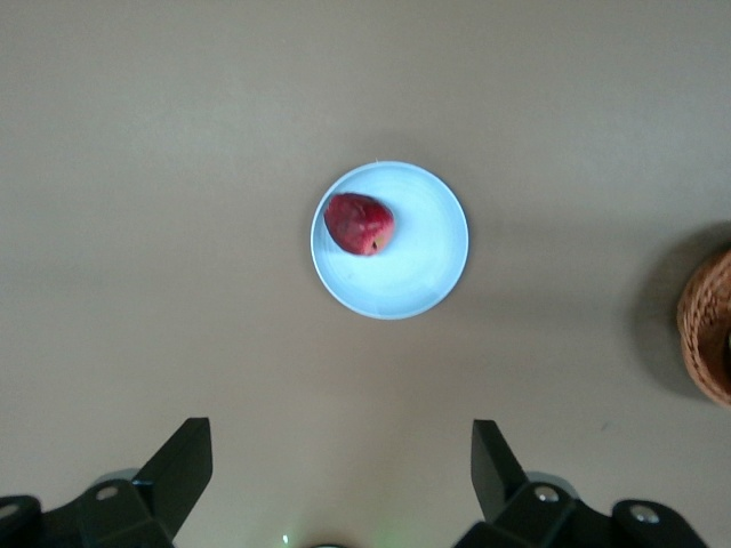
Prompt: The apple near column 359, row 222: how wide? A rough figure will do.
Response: 82 mm.

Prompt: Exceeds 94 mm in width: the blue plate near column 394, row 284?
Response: Yes.

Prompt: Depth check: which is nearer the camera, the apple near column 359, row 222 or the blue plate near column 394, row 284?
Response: The apple.

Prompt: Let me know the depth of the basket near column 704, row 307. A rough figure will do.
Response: 519 mm.

